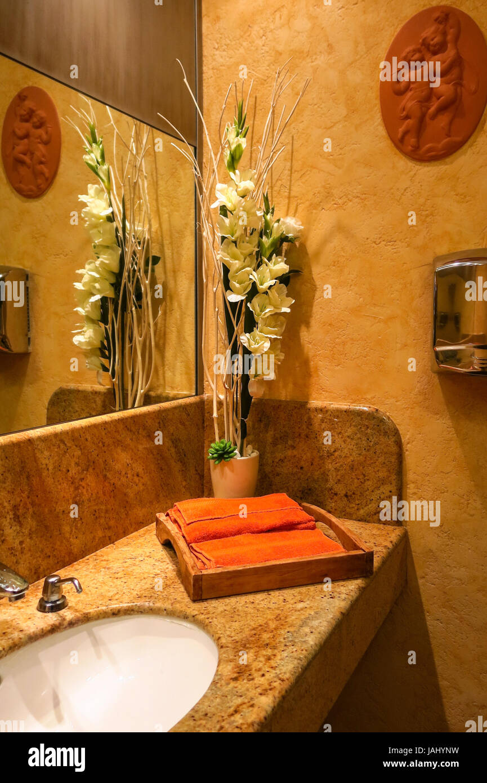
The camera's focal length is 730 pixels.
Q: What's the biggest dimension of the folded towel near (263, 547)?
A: 23.3 centimetres
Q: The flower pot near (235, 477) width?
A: 9.2 centimetres
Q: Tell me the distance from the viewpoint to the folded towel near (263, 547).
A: 116.9 centimetres
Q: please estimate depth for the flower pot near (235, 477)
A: 139.2 centimetres
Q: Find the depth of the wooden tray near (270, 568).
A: 112.3 centimetres
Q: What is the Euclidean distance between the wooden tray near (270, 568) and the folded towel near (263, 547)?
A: 5.2 centimetres
